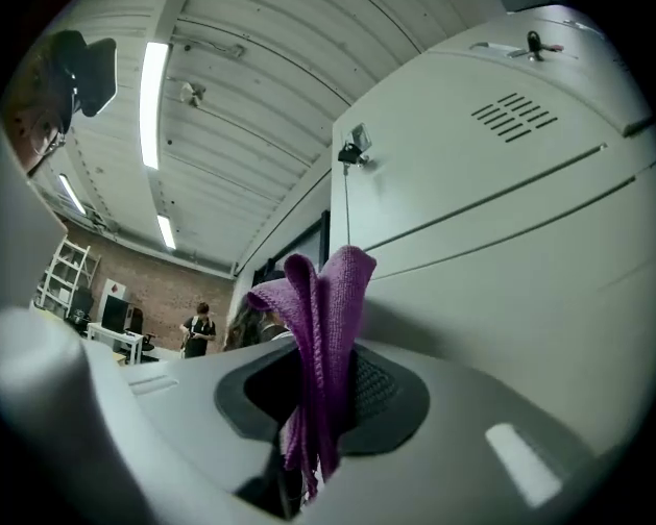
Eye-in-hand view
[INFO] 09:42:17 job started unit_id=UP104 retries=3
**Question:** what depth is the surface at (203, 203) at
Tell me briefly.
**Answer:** Somewhere near 2.015 m.

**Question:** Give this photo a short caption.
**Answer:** Gripper holding a purple cloth beside lockers

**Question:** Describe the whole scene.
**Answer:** A wide-angle view shows a gripper holding a bunched purple cloth in front of pale metal cabinet doors. Behind it is a room with a brick wall, a white desk, shelving and a person in dark clothes standing. Long strip lights hang from a white corrugated ceiling.

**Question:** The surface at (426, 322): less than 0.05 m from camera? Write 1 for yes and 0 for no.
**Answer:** 0

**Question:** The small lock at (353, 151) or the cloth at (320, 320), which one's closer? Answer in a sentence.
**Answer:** The cloth is closest.

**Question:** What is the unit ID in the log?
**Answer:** The unit ID in the log is UP104.

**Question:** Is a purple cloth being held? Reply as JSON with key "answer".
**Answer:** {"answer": "yes"}

